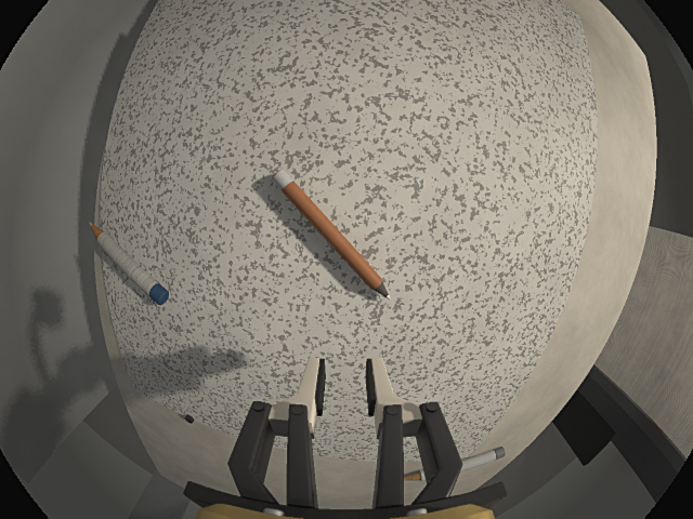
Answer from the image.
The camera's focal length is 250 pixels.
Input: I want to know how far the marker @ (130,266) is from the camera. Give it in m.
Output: 0.140
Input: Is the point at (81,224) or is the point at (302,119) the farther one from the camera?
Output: point at (81,224)
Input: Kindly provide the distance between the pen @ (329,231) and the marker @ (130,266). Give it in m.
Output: 0.161
